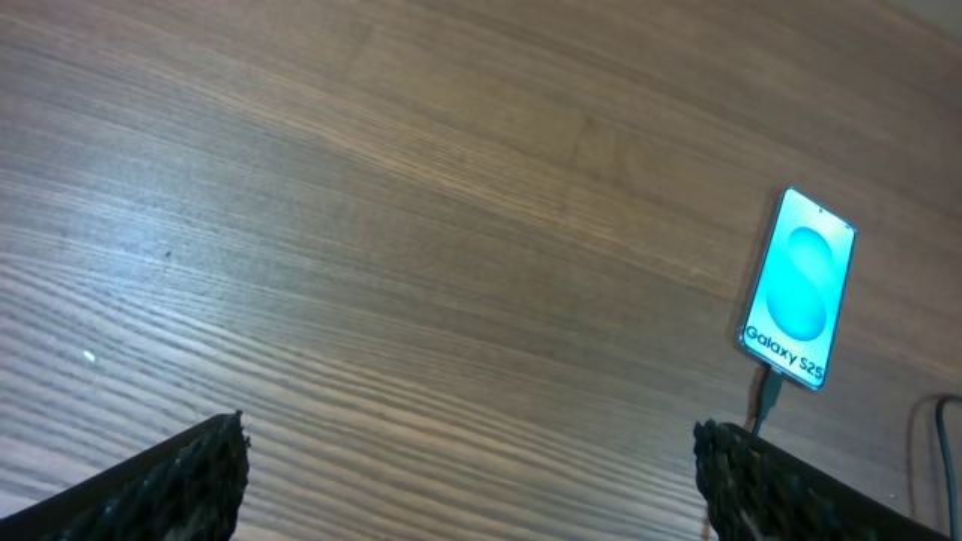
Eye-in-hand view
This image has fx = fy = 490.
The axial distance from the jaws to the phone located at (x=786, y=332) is 0.22 m.
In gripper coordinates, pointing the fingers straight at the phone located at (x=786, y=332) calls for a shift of 0.21 m right and 0.12 m down.
